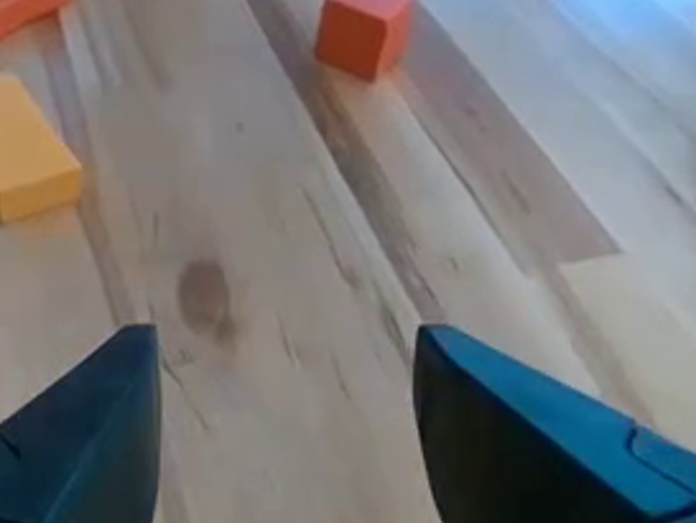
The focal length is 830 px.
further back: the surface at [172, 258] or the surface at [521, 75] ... The surface at [521, 75]
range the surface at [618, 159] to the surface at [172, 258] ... 19.1 centimetres
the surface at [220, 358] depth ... 24.2 centimetres
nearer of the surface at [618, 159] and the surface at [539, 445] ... The surface at [539, 445]
